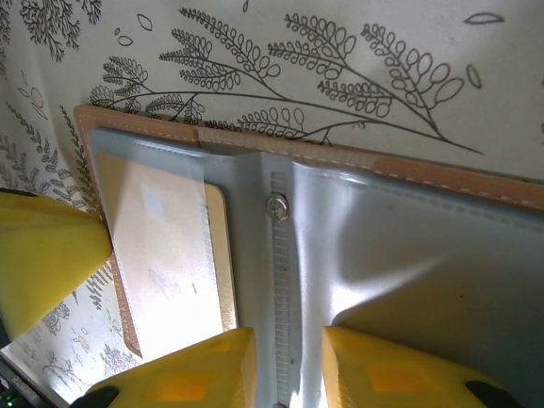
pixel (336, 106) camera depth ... 7.0 centimetres
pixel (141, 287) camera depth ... 12.9 centimetres
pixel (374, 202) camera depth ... 6.9 centimetres
